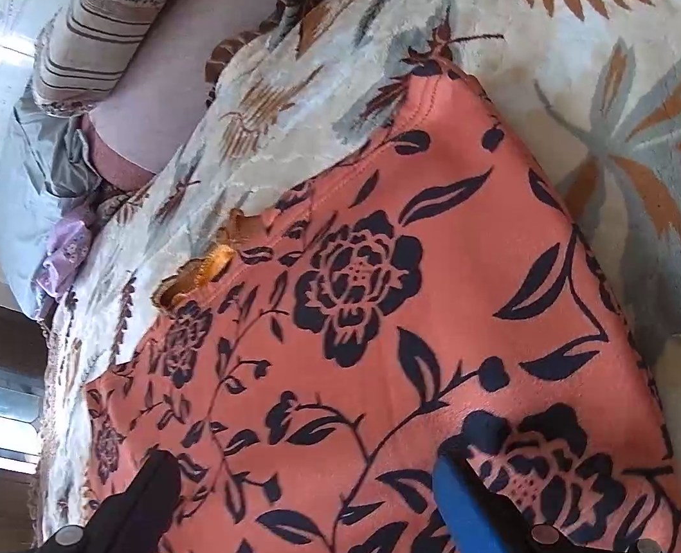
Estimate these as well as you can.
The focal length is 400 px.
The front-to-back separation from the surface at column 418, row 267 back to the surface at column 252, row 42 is 33.7 centimeters.
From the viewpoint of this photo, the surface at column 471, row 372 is 12.9 centimeters away.
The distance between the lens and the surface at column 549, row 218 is 12.6 centimeters.
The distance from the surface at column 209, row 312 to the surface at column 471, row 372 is 21.2 centimeters.
